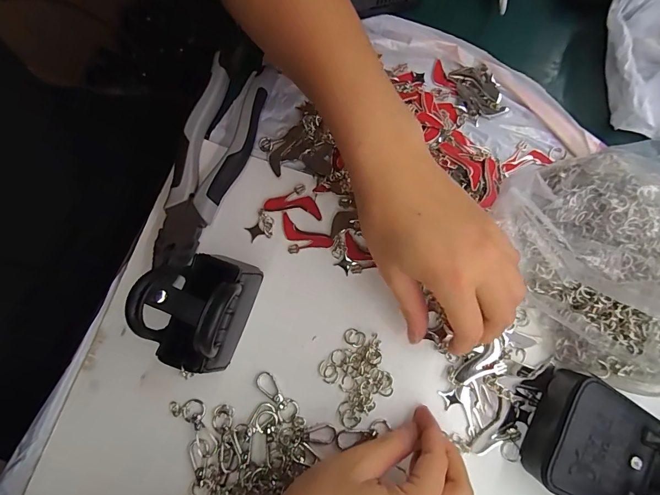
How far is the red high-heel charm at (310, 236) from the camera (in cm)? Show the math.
Opposite edges: (282, 215), (332, 243)
Actual size across the line of sight ≈ 4.5 cm
Apparent size = √((332 − 282)² + (243 − 215)²) = 57 px
Focal length ≈ 370 px
Depth = focal length × actual size / apparent size = 370 × 4.5 / 57 = 29.2 cm
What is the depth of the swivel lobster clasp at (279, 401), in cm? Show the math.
Opposite edges: (262, 372), (300, 429)
Actual size across the line of sight ≈ 5.0 cm
Apparent size = √((300 − 262)² + (429 − 372)²) = 69 px
Depth = focal length × actual size / apparent size = 370 × 5.0 / 69 = 26.8 cm
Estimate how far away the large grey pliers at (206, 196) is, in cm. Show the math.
Opposite edges: (253, 72), (183, 267)
Actual size across the line of sight ≈ 16.4 cm
Apparent size = √((253 − 183)² + (267 − 72)²) = 207 px
Depth = focal length × actual size / apparent size = 370 × 16.4 / 207 = 29.3 cm
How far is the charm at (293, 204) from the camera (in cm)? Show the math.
Opposite edges: (262, 207), (322, 217)
Actual size across the line of sight ≈ 4.9 cm
Apparent size = √((322 − 262)² + (217 − 207)²) = 61 px
Depth = focal length × actual size / apparent size = 370 × 4.9 / 61 = 29.7 cm
